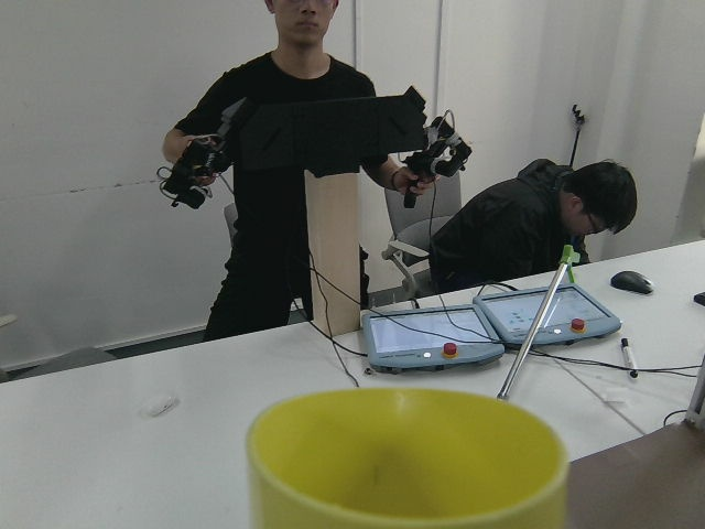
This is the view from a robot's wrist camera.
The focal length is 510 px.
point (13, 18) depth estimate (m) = 1.80
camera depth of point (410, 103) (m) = 1.08
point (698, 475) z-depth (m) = 0.70
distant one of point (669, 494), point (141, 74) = point (141, 74)
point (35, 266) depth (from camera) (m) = 2.14
